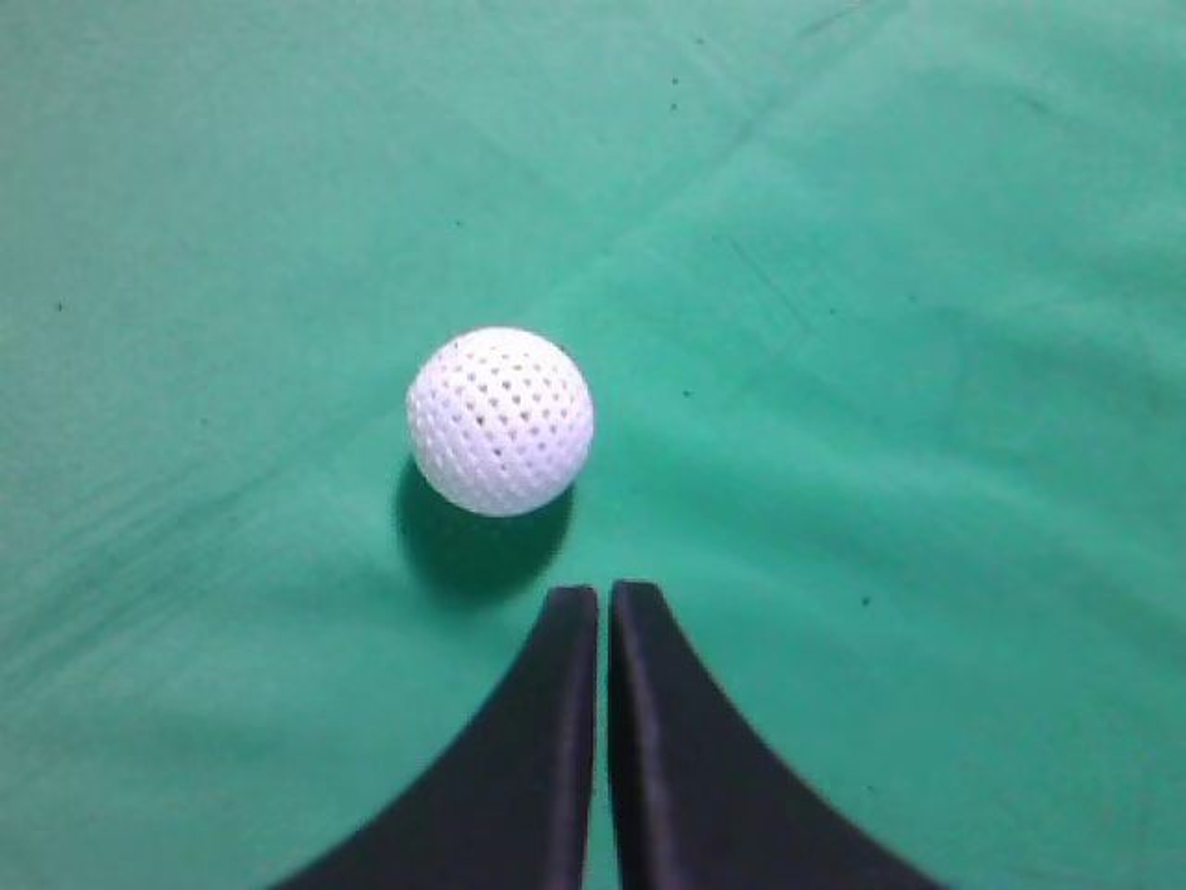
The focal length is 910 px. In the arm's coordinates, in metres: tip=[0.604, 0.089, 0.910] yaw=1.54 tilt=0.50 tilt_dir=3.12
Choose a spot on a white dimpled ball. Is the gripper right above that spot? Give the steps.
White dimpled ball: pixel (501, 406)
Going straight down, the gripper lands at: (604, 602)
Error right in the image ~ -0.020 m
Error up in the image ~ 0.040 m
Image right, in the arm's axes = (cos(yaw), sin(yaw)) = (cos(1.54), sin(1.54)) = (0.031, 1.000)
Image up, in the arm's axes = (-sin(yaw), cos(yaw)) = (-1.000, 0.031)
Move = error right * image right + error up * image up = -0.020 * (0.031, 1.000) + 0.040 * (-1.000, 0.031) = (-0.041, -0.019) m
Goal = tip + move = (0.604, 0.089) + (-0.041, -0.019) = (0.563, 0.070) m
Length of the move = sqrt((-0.041)**2 + (-0.019)**2) = 0.045 m
Lined up (within 0.02 m)? 0.045 >= 0.02, so no
